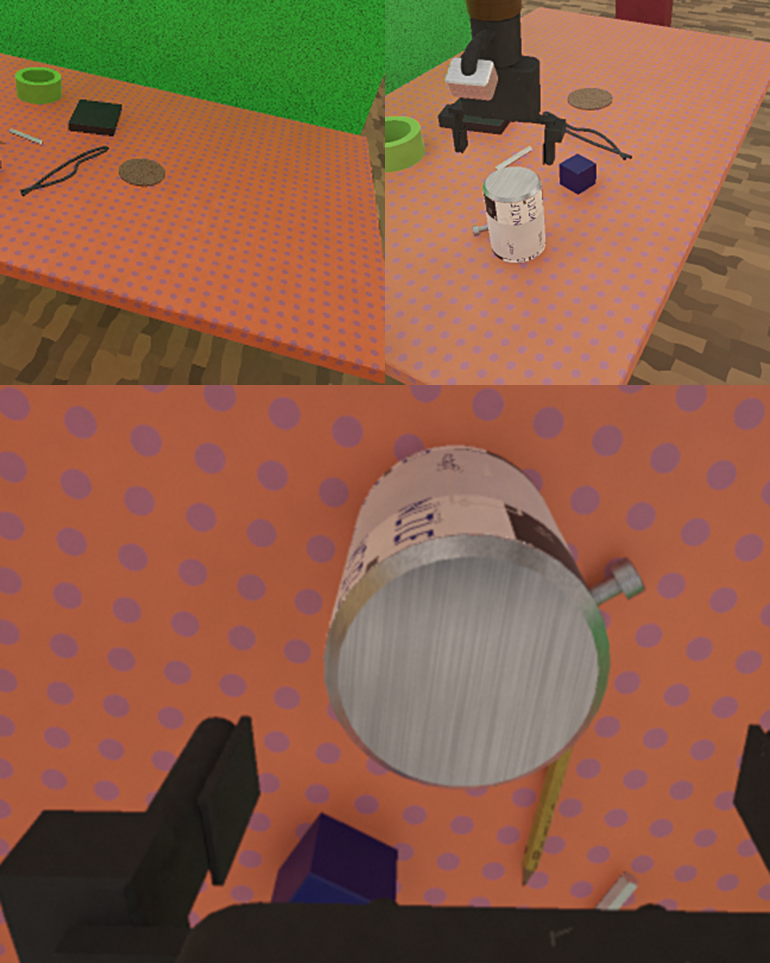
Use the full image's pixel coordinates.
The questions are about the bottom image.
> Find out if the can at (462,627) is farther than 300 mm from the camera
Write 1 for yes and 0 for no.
0
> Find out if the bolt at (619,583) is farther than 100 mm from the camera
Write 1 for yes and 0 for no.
1
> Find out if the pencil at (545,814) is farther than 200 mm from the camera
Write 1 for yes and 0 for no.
1
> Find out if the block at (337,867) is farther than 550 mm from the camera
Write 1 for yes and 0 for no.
0
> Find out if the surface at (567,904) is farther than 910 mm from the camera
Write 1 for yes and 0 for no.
0
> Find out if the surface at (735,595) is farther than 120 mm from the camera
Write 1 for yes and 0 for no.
1
